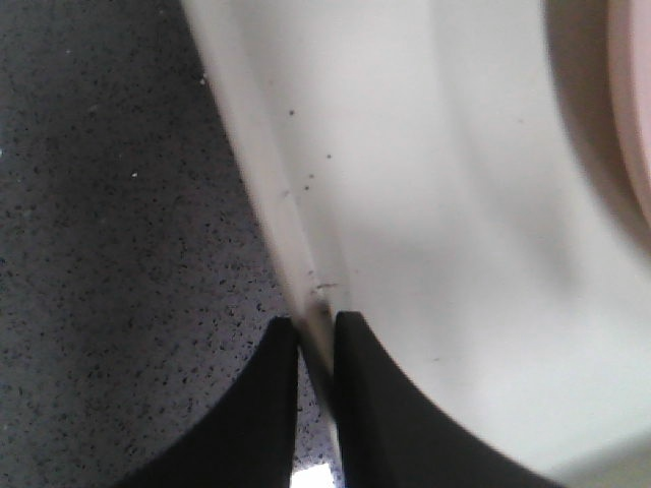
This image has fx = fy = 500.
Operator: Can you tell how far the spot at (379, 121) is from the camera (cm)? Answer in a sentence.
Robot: The spot at (379, 121) is at a depth of 13.0 cm.
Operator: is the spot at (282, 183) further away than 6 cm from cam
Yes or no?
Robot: Yes
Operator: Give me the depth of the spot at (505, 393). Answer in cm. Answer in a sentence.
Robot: The photo places the spot at (505, 393) at a depth of 14.3 cm.
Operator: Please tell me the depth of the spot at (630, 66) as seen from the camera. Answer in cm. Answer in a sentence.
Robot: The photo places the spot at (630, 66) at a depth of 13.0 cm.
